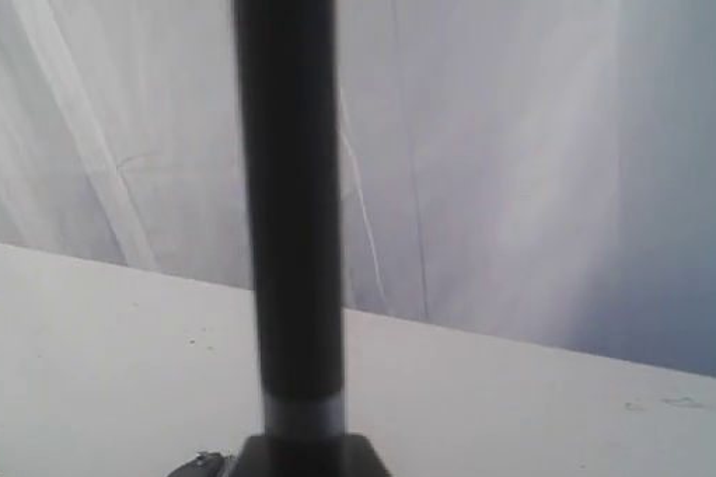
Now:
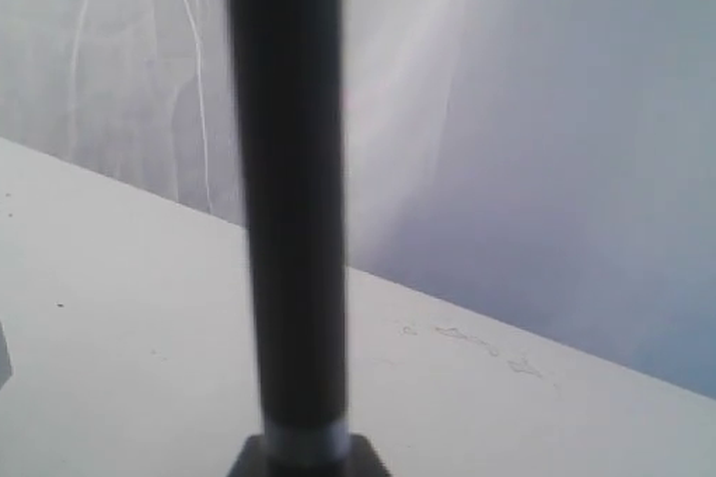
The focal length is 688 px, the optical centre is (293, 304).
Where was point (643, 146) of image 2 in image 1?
out of view
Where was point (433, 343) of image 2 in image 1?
[661, 418]
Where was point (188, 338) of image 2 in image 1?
[392, 445]
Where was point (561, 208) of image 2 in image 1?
out of view
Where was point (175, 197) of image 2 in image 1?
[349, 304]
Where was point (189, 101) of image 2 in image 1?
[351, 214]
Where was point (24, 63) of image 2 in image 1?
[199, 210]
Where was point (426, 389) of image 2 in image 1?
[666, 472]
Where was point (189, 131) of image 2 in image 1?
[355, 240]
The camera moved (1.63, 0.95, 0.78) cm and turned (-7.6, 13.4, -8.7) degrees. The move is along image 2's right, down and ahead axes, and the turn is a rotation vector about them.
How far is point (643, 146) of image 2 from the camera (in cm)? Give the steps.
Same point in image 1: out of view, so can't triangulate
Depth ≈ 41.7 cm
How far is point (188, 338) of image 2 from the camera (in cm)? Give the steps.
Same point in image 1: (392, 445)
Lens distortion: small
With the camera's turn undone = (392, 445) rotated by (7.6, -13.4, 8.7) degrees = (215, 352)
Disparity in x = 215 - 188 = 27 px
Pixels from centre = 215 - 293 = -78 px
Depth = (focal length × move right - pixels from centre × move ahead) / disparity = (688 × 1.63 - (-78) × 0.78) / 27 = (1121.44 - (-60.84)) / 27 = 1182.28 / 27 = 43.8 cm
